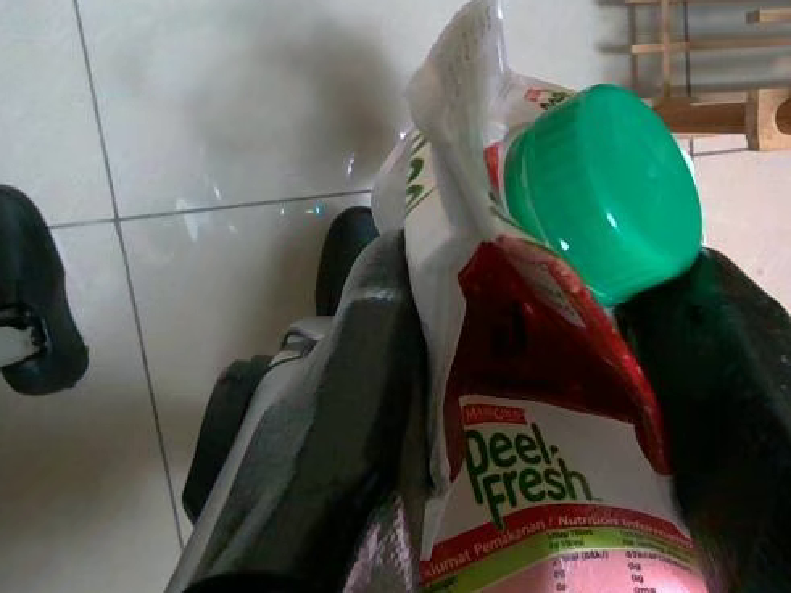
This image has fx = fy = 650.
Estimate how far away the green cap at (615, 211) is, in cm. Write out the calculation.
Real span ≈ 2.4 cm
Edges: (548, 111), (662, 281)
Span in the image = √((662 - 548)² + (281 - 111)²) = 205 px
Distance = focal length × real span / span in the image = 650 × 2.4 / 205 = 7.6 cm
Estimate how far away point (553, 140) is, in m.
0.07
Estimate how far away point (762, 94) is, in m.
0.41
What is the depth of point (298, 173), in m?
0.61
